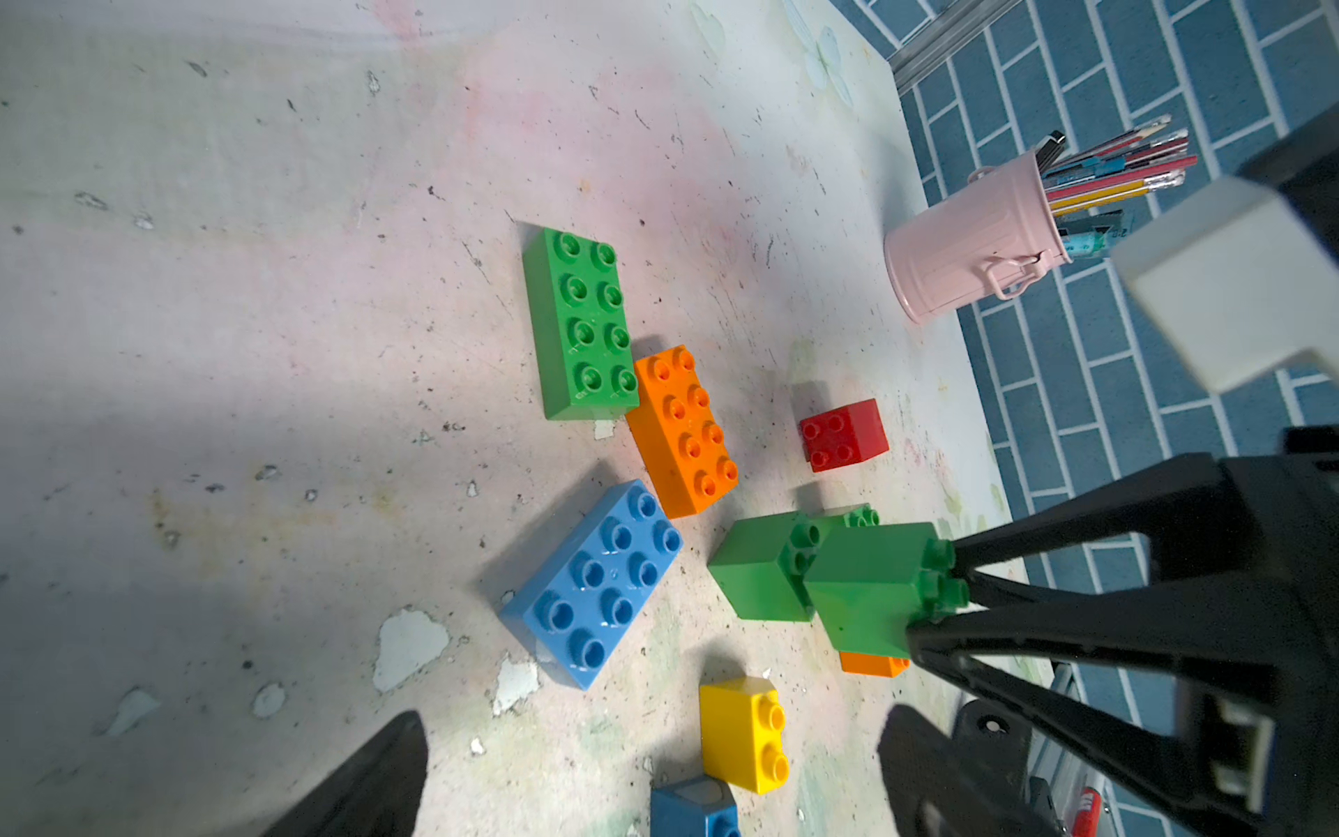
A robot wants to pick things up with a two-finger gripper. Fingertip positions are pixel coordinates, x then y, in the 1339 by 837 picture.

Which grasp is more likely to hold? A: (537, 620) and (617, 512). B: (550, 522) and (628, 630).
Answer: B

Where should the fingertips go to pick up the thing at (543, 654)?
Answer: [[545, 515], [635, 631]]

